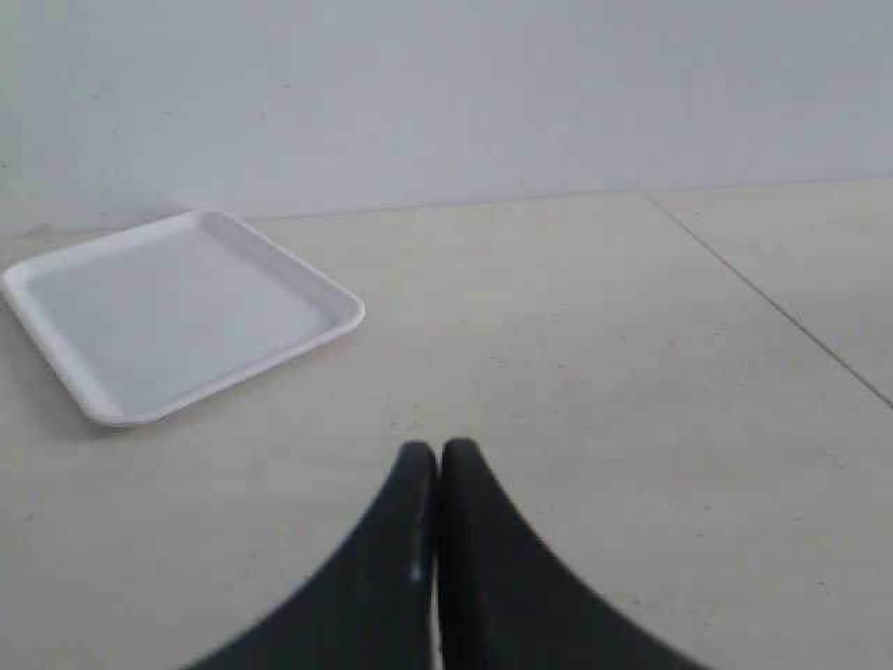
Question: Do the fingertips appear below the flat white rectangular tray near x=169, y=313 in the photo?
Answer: Yes

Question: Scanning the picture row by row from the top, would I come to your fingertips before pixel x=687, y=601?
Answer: Yes

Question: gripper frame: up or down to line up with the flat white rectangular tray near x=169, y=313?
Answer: Down

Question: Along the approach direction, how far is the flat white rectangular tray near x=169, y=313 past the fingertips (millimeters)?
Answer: 384 mm

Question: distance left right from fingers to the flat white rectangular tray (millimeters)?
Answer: Left 200 mm

